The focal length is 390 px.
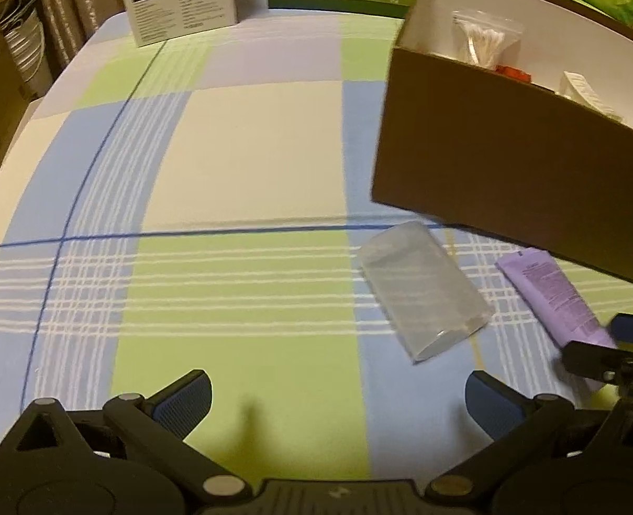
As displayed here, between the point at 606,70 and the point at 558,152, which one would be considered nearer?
the point at 558,152

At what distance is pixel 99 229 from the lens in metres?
0.26

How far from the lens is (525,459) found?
0.06 metres

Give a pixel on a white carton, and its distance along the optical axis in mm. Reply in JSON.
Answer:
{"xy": [182, 4], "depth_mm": 379}

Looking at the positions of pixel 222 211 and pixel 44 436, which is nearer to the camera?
pixel 44 436

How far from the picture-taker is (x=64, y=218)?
268 mm

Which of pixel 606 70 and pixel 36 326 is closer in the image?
pixel 36 326

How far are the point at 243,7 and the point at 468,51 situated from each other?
1.041 feet

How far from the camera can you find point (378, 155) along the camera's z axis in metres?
0.23

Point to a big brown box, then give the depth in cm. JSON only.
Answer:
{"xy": [533, 177], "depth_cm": 19.9}

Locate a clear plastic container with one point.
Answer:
(423,297)

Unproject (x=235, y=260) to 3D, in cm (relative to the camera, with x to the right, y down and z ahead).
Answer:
(-5.2, 0.2, 24.6)

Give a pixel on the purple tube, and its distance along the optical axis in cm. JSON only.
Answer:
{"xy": [554, 295], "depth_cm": 21.1}

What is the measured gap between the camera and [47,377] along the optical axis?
20.1cm

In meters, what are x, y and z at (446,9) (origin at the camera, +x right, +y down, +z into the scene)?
(0.130, -0.261, 0.332)

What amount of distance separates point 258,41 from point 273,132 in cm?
17.4

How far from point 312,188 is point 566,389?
0.718ft

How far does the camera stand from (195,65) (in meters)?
0.37

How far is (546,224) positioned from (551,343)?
0.08m

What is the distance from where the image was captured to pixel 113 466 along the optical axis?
0.192 feet

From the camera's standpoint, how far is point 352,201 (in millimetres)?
271
